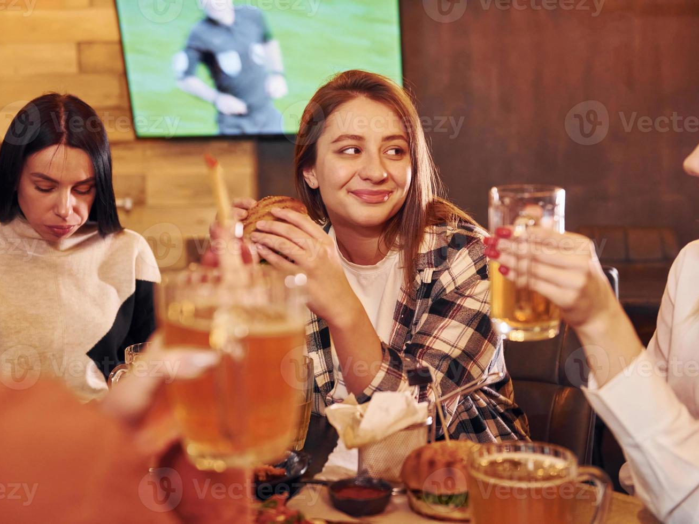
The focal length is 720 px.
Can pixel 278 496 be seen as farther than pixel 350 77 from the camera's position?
No

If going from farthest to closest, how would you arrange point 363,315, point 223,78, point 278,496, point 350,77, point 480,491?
point 223,78 → point 350,77 → point 363,315 → point 278,496 → point 480,491

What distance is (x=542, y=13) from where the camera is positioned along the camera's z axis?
4415mm

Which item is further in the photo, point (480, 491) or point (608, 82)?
point (608, 82)

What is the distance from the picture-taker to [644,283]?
3.97m

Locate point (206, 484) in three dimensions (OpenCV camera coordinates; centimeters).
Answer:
(-13, 20, 64)

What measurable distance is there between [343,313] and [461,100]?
339cm

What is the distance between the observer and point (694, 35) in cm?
448

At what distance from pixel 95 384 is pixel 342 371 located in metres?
0.90

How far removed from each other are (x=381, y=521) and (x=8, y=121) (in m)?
3.91

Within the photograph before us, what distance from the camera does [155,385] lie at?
2.03 feet

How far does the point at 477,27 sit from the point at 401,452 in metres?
3.90

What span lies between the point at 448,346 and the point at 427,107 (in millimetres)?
3214

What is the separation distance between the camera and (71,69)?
4.18 metres

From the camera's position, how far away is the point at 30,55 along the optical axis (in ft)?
13.7

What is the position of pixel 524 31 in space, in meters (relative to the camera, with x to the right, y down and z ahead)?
(1.07, -1.42, 4.44)

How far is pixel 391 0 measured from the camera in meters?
4.12

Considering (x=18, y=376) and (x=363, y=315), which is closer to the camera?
(x=363, y=315)

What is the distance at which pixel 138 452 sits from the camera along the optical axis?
1.53 ft

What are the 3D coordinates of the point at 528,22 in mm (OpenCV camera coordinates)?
(1095, -1467, 4433)

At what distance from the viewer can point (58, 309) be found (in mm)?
2119

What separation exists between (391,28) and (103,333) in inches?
107

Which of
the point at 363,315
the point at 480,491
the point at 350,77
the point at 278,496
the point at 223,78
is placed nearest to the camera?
the point at 480,491
